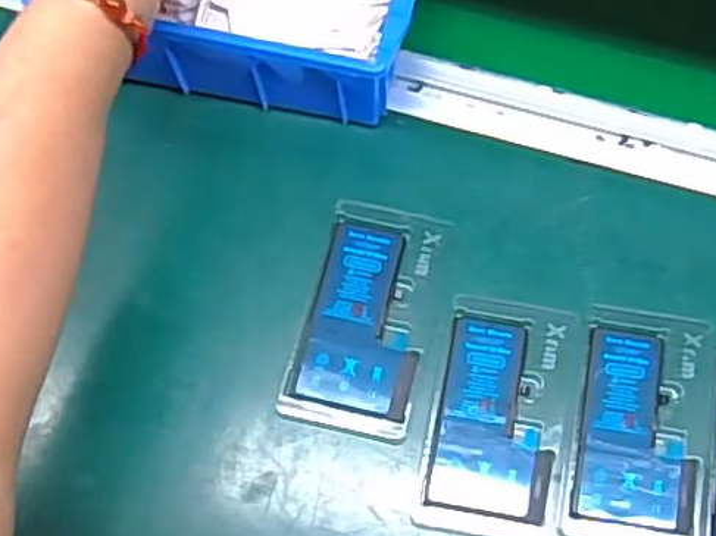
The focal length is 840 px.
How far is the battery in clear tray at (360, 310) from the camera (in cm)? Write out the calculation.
Opposite edges: (386, 212), (338, 429)
Real span ~ 12.2 cm
Span in pixels = sqrt((386 - 338)**2 + (429 - 212)**2) = 222 px
Distance = focal length * real span / span in pixels = 840 * 12.2 / 222 = 46.2 cm
